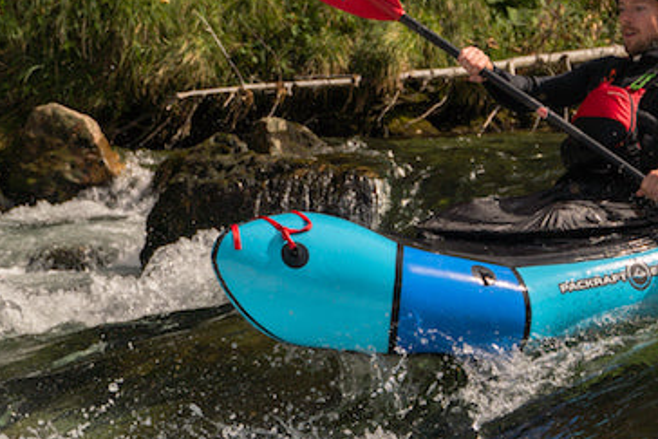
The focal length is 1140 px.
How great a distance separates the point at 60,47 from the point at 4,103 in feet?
1.76

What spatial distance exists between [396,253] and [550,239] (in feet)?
2.43

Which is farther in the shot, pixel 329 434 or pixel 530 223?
pixel 530 223

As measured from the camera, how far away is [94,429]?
357 centimetres

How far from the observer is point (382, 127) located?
27.4 ft

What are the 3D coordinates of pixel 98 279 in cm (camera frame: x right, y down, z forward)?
(-103, 27, 533)

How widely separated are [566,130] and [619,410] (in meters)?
1.40

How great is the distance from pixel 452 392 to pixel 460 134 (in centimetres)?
479

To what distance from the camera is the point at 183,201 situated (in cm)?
576

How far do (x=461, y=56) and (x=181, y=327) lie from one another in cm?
156

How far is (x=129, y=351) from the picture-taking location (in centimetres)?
429

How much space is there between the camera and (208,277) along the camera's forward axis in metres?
5.22

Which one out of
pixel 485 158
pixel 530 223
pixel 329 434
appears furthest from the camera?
pixel 485 158

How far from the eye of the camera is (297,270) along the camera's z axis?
363 centimetres

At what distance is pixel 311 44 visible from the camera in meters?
8.35

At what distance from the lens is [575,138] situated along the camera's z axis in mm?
4443

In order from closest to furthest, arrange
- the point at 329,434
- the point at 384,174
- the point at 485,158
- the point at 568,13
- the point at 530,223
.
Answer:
1. the point at 329,434
2. the point at 530,223
3. the point at 384,174
4. the point at 485,158
5. the point at 568,13

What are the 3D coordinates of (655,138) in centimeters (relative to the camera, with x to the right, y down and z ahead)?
(128, -32, 439)

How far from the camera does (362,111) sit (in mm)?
8420

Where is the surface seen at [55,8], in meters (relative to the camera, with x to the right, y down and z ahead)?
(-1.89, -1.48, 8.30)

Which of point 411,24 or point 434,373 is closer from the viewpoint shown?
point 434,373

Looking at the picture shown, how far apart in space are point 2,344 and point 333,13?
15.6 feet

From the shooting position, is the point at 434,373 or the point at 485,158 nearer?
the point at 434,373
